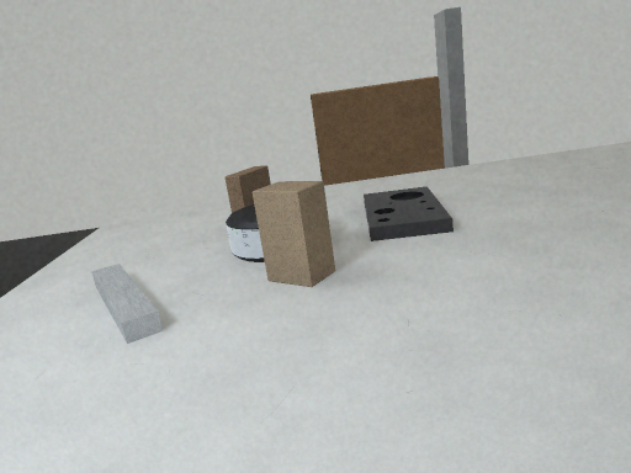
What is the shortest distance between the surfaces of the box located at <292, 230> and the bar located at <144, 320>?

8.5cm

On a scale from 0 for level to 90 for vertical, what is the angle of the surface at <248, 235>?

90 degrees

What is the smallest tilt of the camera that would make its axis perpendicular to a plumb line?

17 degrees

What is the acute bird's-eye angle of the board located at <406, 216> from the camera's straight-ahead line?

6 degrees

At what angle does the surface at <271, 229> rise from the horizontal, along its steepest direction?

90 degrees

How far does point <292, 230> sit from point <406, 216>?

14.1cm

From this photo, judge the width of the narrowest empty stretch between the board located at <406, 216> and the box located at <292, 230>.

6.9cm

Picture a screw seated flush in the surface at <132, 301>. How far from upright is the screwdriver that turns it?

0 degrees

